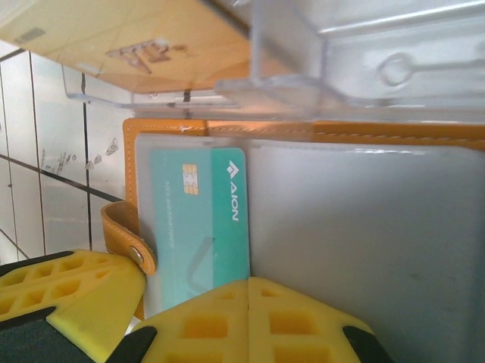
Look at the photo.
- How far is the gold VIP card at [114, 45] from the end of the gripper fingers (inches)?
- 3.3 in
- Check whether the end effector's approach axis comes within 1 in of the tan-orange card holder at [379, 131]. Reply YES or NO.
- NO
- Is the gripper lined up with the teal credit card at [204, 219] to within 0.3 in? Reply YES or NO.
- NO
